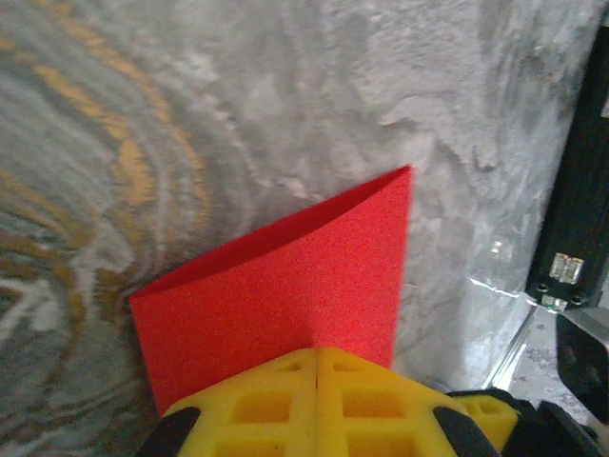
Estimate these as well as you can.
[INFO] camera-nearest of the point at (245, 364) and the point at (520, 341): point at (245, 364)
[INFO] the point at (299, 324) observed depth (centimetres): 10
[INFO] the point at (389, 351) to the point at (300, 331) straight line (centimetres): 7
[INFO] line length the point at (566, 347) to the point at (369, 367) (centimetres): 17
